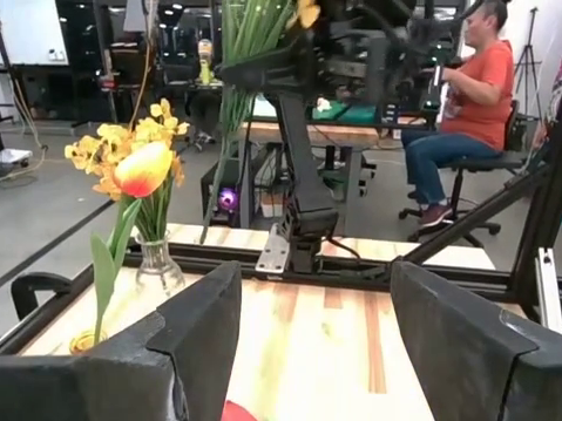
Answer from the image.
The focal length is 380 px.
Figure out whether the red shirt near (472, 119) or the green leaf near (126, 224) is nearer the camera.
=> The green leaf is the nearer one.
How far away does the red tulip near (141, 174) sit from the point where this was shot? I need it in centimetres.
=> 28.4 cm.
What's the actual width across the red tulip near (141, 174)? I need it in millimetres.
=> 30 mm or so.
